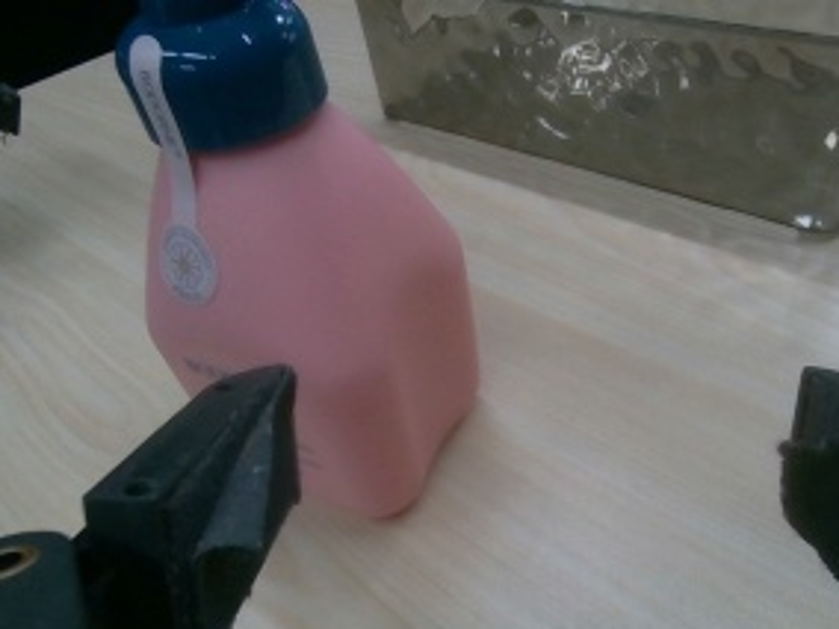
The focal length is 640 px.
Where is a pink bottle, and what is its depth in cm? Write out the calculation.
Position in the image: (329, 311)
Opposite edges: (150, 273), (455, 236)
Apparent size = √((455 - 150)² + (273 - 236)²) = 307 px
Actual size ≈ 7.2 cm
Depth = focal length · actual size / apparent size = 640 · 7.2 / 307 = 15.0 cm
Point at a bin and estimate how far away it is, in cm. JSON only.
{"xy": [651, 90], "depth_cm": 25.8}
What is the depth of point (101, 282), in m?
0.29
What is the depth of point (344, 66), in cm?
44.3
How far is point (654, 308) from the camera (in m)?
0.24
